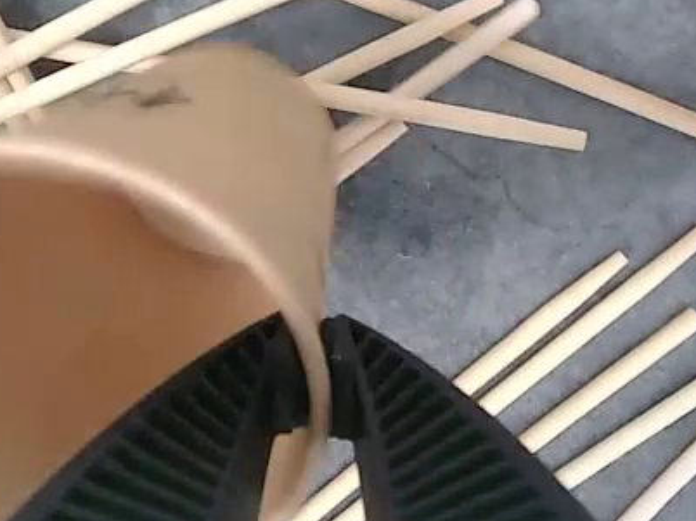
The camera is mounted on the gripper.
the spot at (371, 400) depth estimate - 11.2 cm
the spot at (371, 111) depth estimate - 18.9 cm
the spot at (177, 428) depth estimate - 10.3 cm
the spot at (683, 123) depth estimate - 18.9 cm
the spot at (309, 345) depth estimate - 12.1 cm
